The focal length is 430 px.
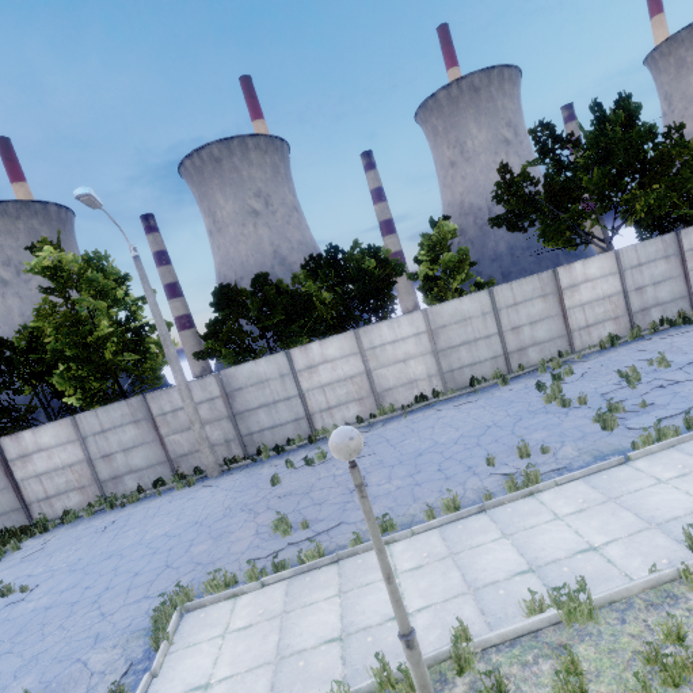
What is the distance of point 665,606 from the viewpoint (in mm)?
4877

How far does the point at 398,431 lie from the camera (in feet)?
49.4

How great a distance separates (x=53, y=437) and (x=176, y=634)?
43.1ft

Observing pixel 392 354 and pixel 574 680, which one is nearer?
pixel 574 680

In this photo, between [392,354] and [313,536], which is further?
[392,354]

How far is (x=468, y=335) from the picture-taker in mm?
17888

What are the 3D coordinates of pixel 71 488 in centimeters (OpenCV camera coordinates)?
(-1088, 571, 1771)

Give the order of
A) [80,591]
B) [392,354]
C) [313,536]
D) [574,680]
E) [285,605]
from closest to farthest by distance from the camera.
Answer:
[574,680], [285,605], [313,536], [80,591], [392,354]

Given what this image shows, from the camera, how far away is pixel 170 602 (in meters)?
8.25

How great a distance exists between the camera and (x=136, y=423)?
1766 centimetres

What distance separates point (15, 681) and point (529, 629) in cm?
882

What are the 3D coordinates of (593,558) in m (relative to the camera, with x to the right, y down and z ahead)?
(3.64, 3.13, 6.05)

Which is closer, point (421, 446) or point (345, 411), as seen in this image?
point (421, 446)

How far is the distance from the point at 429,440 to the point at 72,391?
16573 millimetres

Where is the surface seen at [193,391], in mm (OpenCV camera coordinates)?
(-6003, 1817, 17458)

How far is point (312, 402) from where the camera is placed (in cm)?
1788

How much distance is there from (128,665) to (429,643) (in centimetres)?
505

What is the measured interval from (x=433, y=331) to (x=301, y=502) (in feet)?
30.1

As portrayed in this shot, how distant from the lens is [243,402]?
17.8 m

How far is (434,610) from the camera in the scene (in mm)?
6073

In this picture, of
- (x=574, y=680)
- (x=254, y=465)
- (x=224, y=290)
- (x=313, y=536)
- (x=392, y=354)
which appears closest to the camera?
(x=574, y=680)

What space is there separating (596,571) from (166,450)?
52.8 ft

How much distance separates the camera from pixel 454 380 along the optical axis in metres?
18.0
